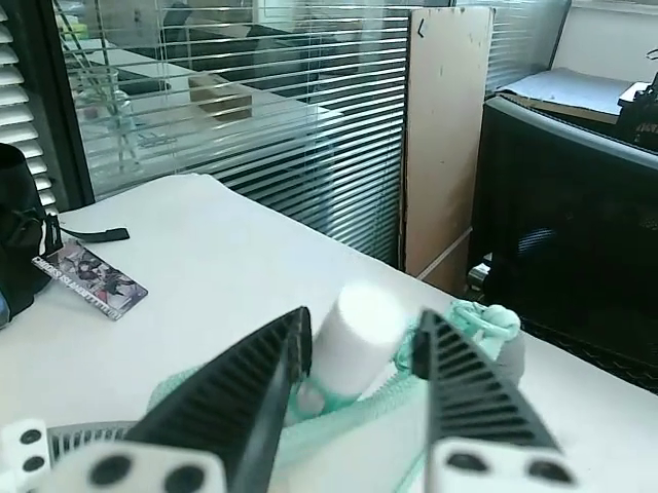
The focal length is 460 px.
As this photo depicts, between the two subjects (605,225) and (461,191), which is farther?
(461,191)

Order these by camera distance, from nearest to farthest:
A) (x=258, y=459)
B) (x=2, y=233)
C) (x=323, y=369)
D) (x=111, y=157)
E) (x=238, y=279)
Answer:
(x=258, y=459)
(x=323, y=369)
(x=2, y=233)
(x=238, y=279)
(x=111, y=157)

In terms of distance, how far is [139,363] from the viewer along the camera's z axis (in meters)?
0.403

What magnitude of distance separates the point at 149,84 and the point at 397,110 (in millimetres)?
562

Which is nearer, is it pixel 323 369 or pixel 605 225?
pixel 323 369

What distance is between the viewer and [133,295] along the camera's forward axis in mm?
472

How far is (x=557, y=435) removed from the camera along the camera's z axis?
365 mm

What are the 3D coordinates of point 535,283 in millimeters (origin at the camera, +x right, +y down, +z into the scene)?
(249, 47, 592)

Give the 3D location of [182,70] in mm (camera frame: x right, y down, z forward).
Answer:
(-230, -258, 680)

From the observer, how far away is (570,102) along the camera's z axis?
1237mm

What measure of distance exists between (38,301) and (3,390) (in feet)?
0.374

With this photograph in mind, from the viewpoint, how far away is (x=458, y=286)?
4.734 ft

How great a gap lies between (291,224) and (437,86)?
1.980ft

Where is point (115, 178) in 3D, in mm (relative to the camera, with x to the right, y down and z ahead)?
(-321, -98, 667)

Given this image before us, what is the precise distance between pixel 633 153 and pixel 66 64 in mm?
620

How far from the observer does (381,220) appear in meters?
1.173

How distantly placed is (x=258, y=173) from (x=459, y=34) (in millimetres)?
565

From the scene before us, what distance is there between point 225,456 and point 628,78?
5.681 ft

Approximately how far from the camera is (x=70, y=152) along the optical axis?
58.4 centimetres

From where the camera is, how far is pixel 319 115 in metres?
0.895

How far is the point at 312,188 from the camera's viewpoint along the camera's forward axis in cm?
95.6

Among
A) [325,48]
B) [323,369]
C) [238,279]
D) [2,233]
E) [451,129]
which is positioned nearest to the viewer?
[323,369]

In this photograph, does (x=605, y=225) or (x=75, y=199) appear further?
(x=75, y=199)
